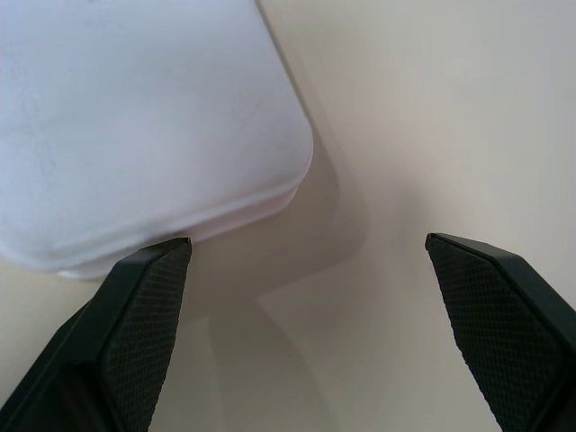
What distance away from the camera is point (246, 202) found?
0.090m

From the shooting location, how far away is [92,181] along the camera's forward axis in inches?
3.25

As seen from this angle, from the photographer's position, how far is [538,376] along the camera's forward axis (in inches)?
2.33

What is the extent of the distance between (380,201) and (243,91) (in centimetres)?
6.2

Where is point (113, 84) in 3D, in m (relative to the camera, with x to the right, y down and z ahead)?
(-0.043, -0.034, 0.090)

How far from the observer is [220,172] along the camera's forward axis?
88 mm

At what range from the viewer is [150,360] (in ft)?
0.224

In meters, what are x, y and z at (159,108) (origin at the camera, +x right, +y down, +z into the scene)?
(-0.031, -0.027, 0.090)

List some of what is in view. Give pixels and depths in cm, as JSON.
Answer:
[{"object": "box", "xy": [135, 125], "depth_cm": 8.8}]

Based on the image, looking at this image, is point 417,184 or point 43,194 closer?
point 43,194

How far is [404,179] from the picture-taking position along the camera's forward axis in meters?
0.132

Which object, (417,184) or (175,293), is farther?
(417,184)

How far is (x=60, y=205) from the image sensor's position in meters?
0.080

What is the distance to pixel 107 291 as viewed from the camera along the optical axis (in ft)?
0.212

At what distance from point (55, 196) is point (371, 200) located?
0.314 feet

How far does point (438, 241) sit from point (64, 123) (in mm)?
100
